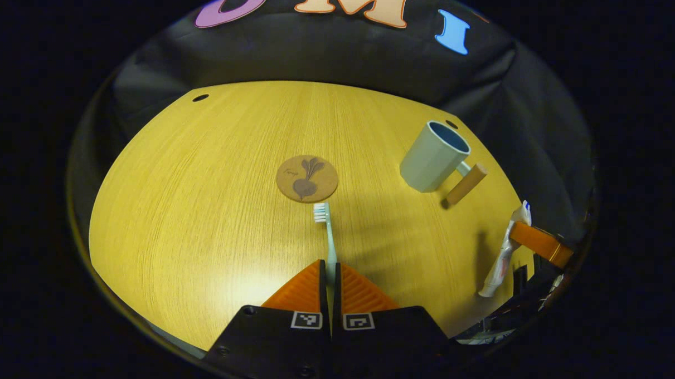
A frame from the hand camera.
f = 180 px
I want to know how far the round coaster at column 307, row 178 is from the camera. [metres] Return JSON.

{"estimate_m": 0.24}

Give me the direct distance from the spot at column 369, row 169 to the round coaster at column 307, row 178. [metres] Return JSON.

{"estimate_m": 0.10}

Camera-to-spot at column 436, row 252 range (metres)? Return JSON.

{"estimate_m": 0.20}

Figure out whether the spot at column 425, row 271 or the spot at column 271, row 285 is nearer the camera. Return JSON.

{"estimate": "spot at column 271, row 285"}

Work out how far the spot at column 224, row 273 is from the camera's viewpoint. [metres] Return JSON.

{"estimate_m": 0.14}

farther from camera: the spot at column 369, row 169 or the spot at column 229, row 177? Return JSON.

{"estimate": "spot at column 369, row 169"}

